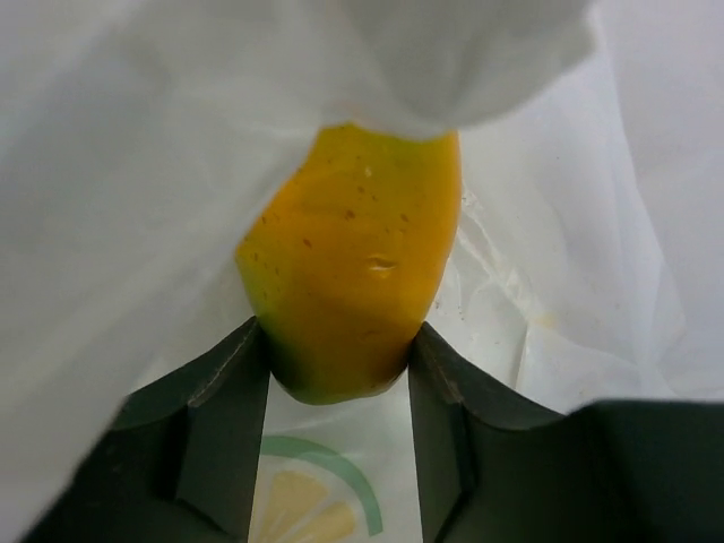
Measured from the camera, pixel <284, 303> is 110mm away.
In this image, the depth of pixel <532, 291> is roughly 202mm.
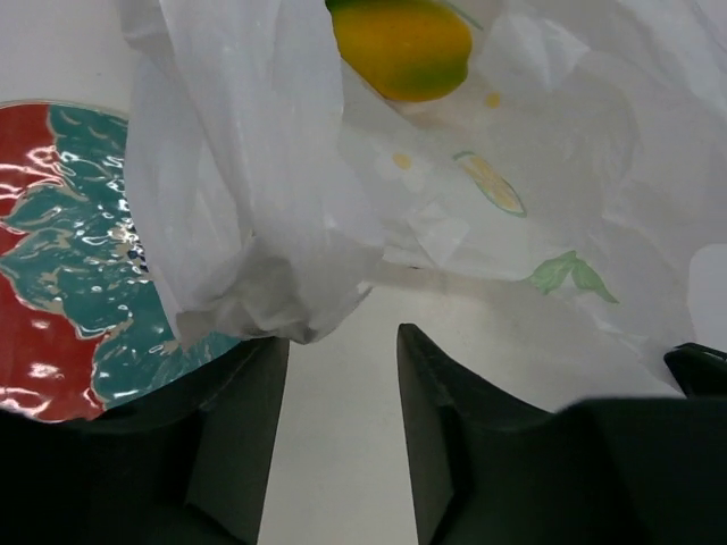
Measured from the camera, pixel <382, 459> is 349mm away.
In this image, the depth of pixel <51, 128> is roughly 252mm.
